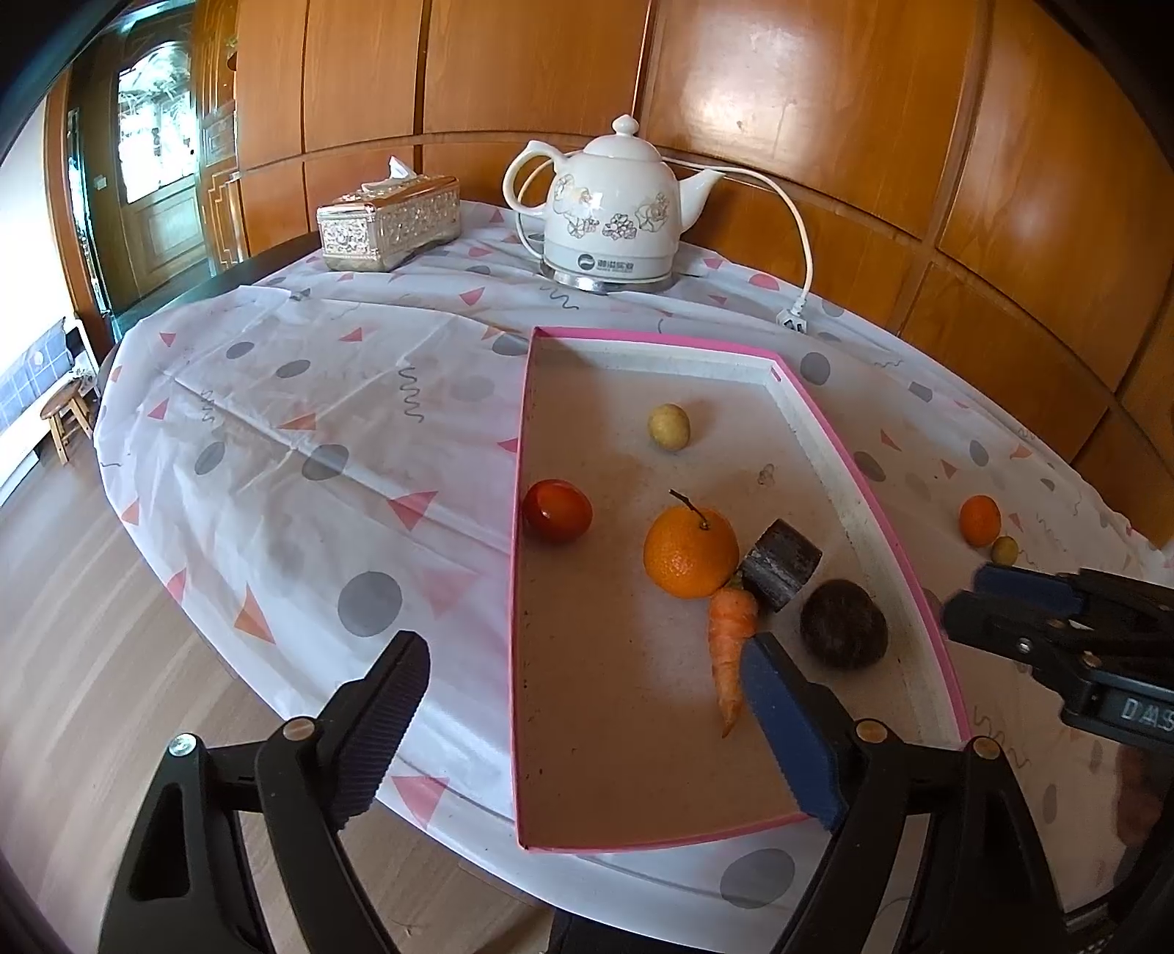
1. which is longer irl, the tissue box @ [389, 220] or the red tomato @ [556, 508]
The tissue box
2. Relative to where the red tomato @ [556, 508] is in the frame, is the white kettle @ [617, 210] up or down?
Up
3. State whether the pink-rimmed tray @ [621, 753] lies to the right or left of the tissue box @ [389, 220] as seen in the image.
Right
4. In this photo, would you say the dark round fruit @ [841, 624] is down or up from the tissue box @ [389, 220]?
Down
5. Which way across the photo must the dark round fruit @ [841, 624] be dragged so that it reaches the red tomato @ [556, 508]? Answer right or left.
Left
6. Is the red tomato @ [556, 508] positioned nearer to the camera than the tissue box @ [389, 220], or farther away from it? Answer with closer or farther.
Closer
